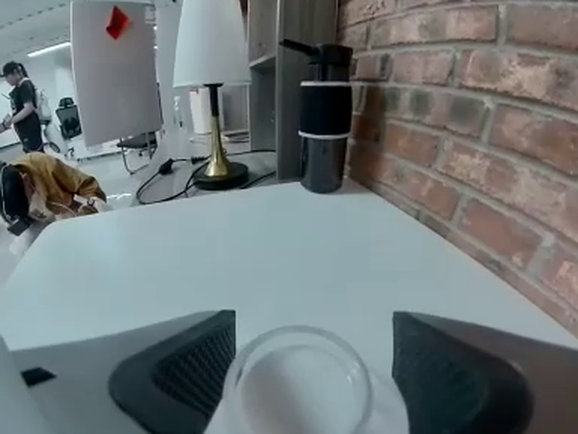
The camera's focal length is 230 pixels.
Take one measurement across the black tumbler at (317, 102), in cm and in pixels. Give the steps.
True size ≈ 24.6 cm
Edge pixels: (317, 45), (317, 191)
Apparent size = 191 - 45 = 146 px
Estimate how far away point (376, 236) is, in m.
0.306
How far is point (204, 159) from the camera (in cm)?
62.9
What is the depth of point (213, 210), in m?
0.349
